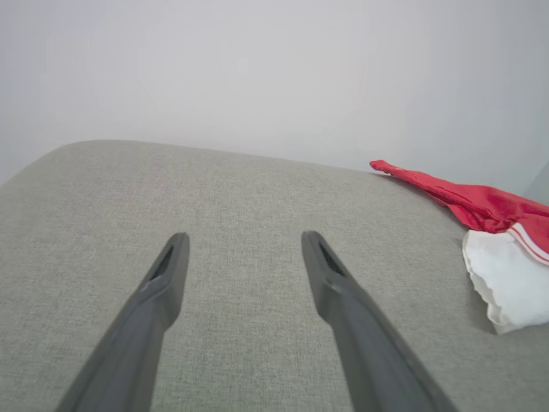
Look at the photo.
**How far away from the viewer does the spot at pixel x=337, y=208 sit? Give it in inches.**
~14.2 in

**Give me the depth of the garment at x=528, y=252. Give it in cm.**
~30.6 cm

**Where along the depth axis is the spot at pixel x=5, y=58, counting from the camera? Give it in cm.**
~45.3 cm

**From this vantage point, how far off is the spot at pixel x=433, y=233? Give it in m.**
~0.350 m

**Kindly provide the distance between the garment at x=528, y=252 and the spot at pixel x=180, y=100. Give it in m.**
~0.552 m

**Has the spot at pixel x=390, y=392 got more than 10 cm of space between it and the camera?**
no

